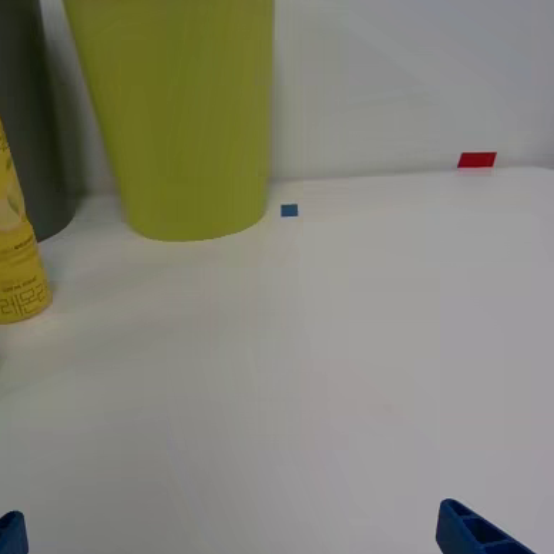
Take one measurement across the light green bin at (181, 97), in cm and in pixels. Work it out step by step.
Physical size: about 16.8 cm
Opposite edges: (96, 116), (269, 100)
Size in pixels = sqrt((269 - 96)^2 + (116 - 100)^2) = 174 px
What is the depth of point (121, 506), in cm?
29.6
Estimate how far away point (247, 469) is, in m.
0.310
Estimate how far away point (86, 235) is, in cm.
60.9
